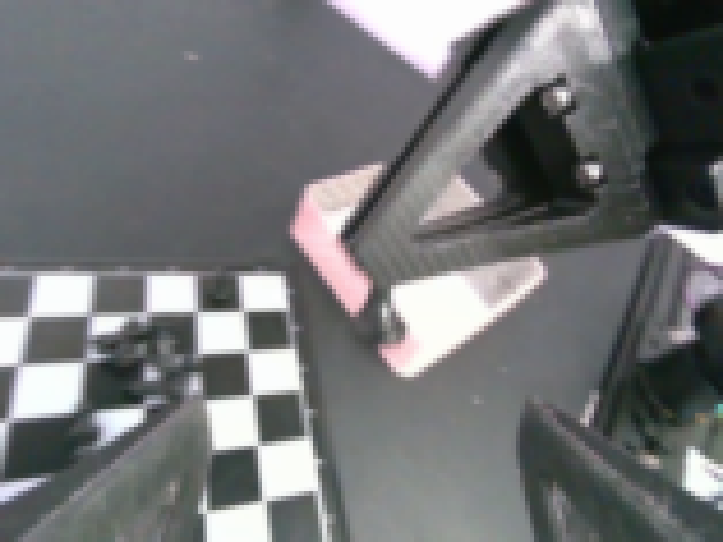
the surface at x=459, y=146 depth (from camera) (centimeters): 10.7
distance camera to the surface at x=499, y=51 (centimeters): 10.3
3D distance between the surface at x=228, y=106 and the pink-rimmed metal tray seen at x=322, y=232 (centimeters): 21.3
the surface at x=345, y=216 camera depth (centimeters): 41.8
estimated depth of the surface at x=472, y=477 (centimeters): 31.9
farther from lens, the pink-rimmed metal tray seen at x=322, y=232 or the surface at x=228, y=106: surface at x=228, y=106
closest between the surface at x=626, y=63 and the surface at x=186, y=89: surface at x=626, y=63
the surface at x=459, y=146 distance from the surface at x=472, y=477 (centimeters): 28.3
